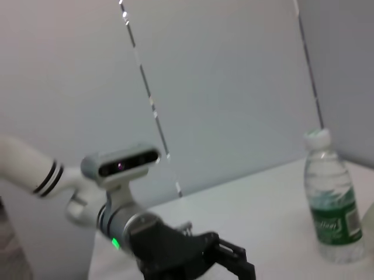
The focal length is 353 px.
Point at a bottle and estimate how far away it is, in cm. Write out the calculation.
Location: (328, 205)
Opposite edges: (317, 130), (344, 262)
Apparent size = sqrt((344 - 317)**2 + (262 - 130)**2) = 135 px
Real size ~ 17.7 cm
Depth = focal length * real size / apparent size = 353 * 17.7 / 135 = 46.3 cm
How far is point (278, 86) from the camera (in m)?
0.877
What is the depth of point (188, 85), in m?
0.840
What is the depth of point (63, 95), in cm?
79.3
